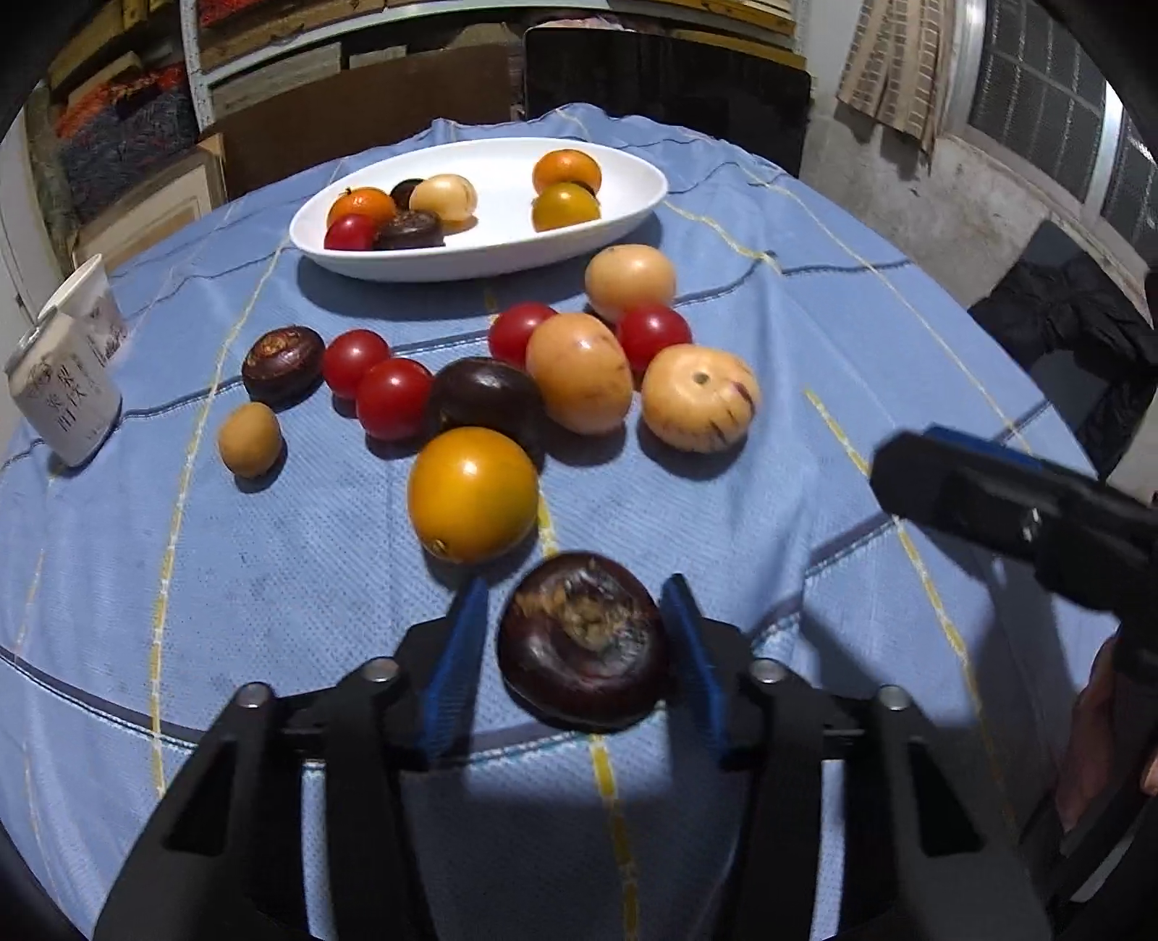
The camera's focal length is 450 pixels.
* **the yellow-orange fruit at column 472, row 494 breadth (cm):** 3.6
* **Euclidean the yellow-orange fruit at column 472, row 494–the white dish at column 623, row 218 (cm):** 17.0
* **distance camera to the dark purple fruit at column 583, row 641 (cm):** 10.1
* **the small tan fruit at column 250, row 439 distance from lens (cm):** 13.4
* **the yellow-orange fruit at column 472, row 494 distance to camera (cm):** 11.2
